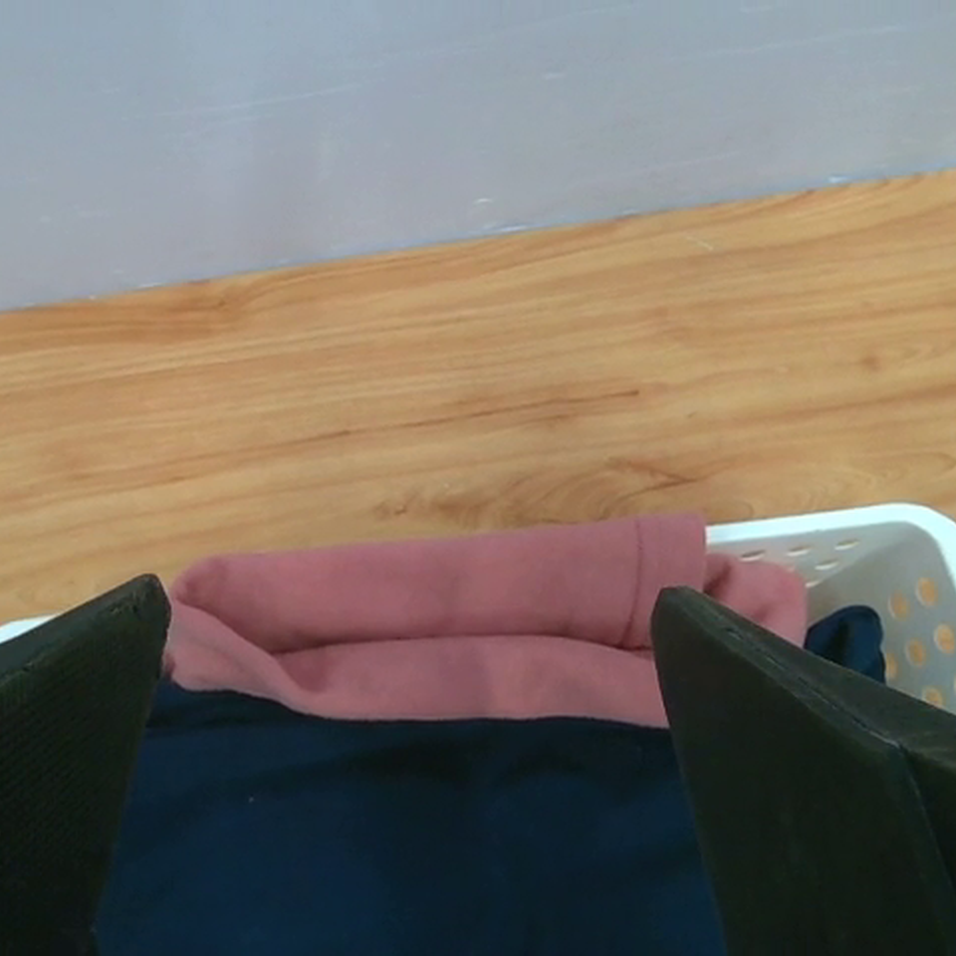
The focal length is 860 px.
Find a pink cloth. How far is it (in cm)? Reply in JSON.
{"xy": [488, 626], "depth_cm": 24.1}
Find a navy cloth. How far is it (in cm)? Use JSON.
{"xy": [847, 636], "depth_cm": 24.6}
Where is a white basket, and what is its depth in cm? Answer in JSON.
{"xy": [881, 556], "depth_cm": 26.0}
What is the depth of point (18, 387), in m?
0.382
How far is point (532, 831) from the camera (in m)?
0.240
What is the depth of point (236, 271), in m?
0.401
